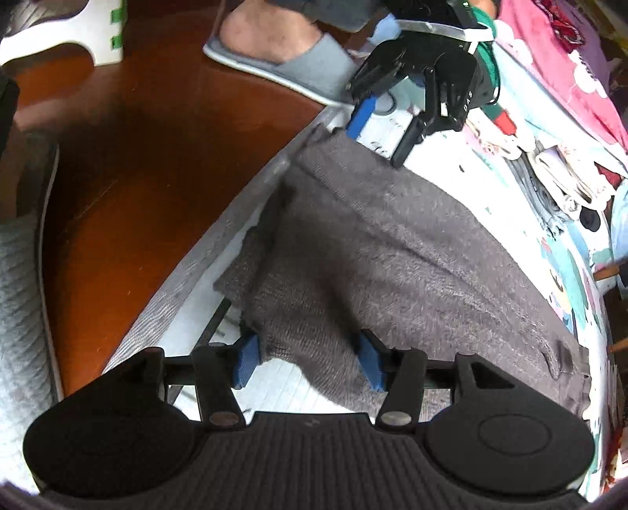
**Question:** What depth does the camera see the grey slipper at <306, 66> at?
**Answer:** 292 mm

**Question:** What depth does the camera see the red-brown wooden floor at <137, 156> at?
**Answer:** 190 mm

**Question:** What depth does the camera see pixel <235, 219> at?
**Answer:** 203 mm

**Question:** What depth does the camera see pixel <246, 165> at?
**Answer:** 230 mm

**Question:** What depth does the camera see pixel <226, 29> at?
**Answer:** 253 mm

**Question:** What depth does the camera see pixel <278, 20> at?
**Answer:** 235 mm

